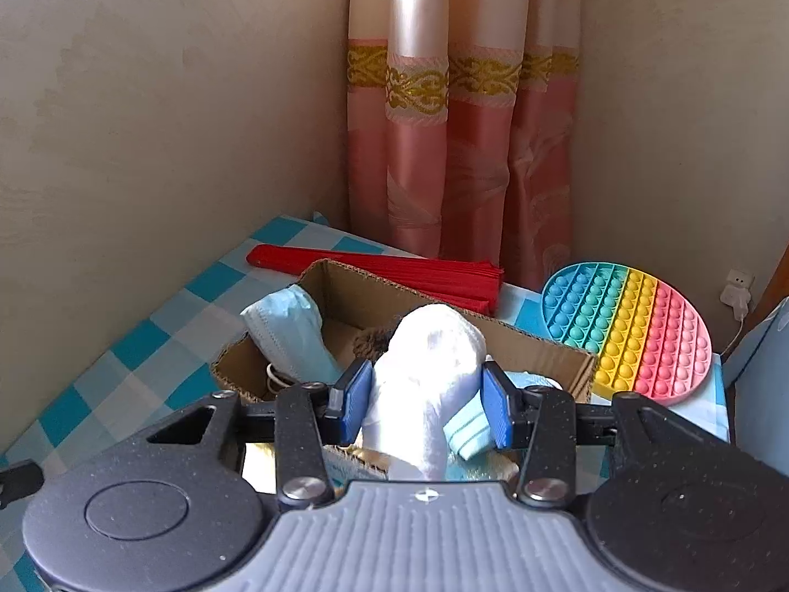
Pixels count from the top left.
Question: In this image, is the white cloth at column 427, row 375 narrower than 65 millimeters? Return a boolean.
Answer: true

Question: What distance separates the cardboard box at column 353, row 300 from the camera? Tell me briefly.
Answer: 337 millimeters or so.

